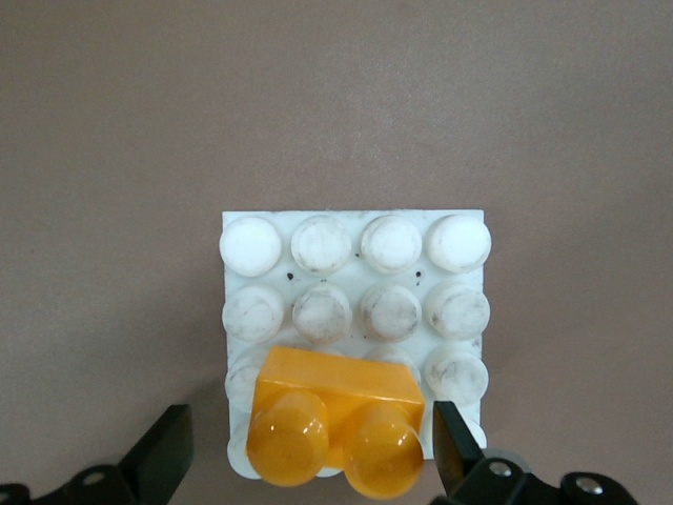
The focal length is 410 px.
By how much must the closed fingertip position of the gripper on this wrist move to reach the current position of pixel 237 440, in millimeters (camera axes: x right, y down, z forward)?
(-37, 23, 24)

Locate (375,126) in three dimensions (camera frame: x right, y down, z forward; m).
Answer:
(0.018, -0.064, 0.201)

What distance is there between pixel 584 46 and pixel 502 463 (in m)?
0.203

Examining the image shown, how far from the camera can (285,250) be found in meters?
0.198

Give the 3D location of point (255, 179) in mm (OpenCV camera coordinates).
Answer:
(-42, -38, 200)

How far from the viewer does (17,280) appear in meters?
0.199

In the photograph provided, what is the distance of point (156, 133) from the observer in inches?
7.75

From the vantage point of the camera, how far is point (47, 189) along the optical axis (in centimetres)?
19.7

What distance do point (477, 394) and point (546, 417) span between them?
56 millimetres

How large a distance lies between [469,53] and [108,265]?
20.7 cm

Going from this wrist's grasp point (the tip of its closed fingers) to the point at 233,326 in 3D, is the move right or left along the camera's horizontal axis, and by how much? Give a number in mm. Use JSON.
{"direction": "left", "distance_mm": 37}

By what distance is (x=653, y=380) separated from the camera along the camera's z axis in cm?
21.6

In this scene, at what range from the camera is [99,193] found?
198 millimetres

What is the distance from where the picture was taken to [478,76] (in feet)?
0.659

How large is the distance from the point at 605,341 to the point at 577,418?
0.044 meters

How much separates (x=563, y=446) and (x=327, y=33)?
9.67 inches

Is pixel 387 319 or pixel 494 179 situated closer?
pixel 387 319

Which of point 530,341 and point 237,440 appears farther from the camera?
point 530,341

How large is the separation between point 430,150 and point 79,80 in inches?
6.83

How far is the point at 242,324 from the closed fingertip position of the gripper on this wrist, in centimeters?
4.9

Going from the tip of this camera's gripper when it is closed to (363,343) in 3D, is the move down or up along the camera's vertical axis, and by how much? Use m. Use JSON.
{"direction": "up", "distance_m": 0.020}

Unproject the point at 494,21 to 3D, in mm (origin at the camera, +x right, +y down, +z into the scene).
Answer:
(77, -116, 199)

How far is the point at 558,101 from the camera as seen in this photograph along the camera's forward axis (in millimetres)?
203

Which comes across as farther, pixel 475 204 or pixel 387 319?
pixel 475 204

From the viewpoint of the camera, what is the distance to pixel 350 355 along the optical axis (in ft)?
0.652
